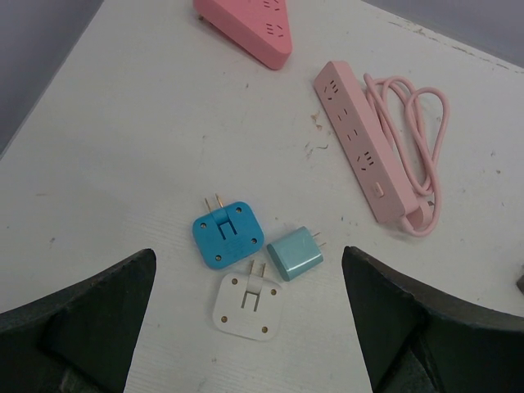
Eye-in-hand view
Q1. What is the Euclidean distance from the gripper fingertips to the teal plug at (295, 253)?
1: 0.102 meters
2: 0.175 meters
A1. 2

Q2. How far to the left or right of where the gripper is pointing is the blue plug at (228, 233)?
1: left 0.030 meters
2: right 0.030 meters
A2. 1

Q3. Measured only along the gripper's pointing direction, how far away from the fingertips is the blue plug at (228, 233)?
1: 0.430 meters
2: 0.863 meters
3: 0.215 meters
4: 0.107 meters
A3. 4

